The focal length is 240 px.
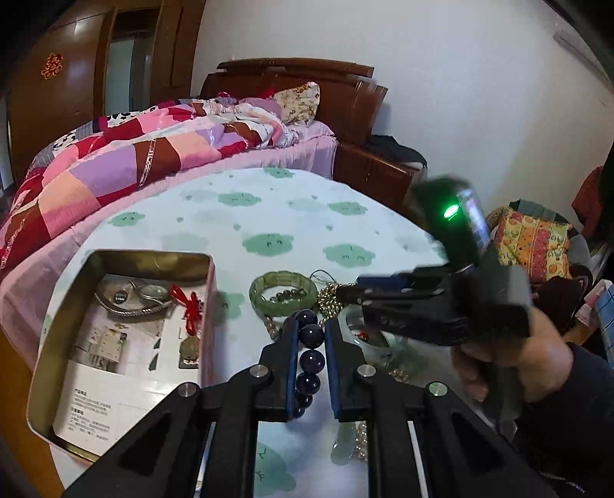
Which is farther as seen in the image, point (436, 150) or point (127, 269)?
point (436, 150)

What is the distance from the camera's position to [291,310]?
210mm

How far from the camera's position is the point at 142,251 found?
0.623ft

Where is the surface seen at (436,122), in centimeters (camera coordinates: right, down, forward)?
(86.8, -97.6, 123.2)

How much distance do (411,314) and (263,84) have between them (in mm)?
2172

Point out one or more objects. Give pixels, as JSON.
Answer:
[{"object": "dark purple bead bracelet", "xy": [310, 347]}, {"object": "open tin", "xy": [71, 319]}]

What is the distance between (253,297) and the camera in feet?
0.706

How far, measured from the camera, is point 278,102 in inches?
53.71

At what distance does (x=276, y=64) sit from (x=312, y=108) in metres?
0.737

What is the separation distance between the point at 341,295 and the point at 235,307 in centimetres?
10.3

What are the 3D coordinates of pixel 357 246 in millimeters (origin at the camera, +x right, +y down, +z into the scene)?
(67, -24, 323)

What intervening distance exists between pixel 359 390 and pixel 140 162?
0.875 meters

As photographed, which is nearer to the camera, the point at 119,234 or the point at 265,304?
the point at 265,304

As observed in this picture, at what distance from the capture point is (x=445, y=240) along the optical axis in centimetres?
12.1

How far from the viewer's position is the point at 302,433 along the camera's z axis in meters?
0.144

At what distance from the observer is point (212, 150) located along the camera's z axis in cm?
83.4

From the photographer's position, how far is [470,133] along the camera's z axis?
113.8 centimetres
